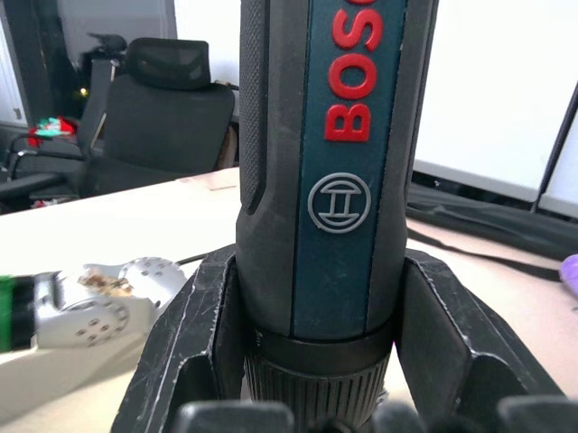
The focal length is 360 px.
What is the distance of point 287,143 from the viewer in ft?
0.204

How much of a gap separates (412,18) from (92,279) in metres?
0.265

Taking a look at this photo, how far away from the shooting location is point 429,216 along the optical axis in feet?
1.984

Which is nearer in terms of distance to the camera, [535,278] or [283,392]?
[283,392]

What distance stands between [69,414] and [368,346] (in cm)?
27.9

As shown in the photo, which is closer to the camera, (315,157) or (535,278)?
(315,157)

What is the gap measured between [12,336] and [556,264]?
61.7cm

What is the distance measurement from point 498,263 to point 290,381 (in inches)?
20.19

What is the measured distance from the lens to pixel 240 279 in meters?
0.075

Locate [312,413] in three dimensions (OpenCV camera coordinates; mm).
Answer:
(4, 46, 79)

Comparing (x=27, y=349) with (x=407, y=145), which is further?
(x=27, y=349)

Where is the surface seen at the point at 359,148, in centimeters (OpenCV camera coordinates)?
(1.2, -1.1, 6.3)

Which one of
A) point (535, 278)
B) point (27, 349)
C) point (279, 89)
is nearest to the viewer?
point (279, 89)

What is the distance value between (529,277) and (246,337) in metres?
0.507

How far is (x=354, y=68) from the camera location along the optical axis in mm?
60

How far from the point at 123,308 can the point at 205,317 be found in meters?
0.224

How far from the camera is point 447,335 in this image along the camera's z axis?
61mm

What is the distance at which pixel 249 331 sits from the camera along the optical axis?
3.07 inches

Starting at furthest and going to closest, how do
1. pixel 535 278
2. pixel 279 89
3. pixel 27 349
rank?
pixel 535 278 → pixel 27 349 → pixel 279 89

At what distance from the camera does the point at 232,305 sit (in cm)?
7.1

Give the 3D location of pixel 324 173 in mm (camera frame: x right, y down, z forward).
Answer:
(6, -6, 63)

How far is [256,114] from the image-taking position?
64 mm

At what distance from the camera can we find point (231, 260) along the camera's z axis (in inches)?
3.18
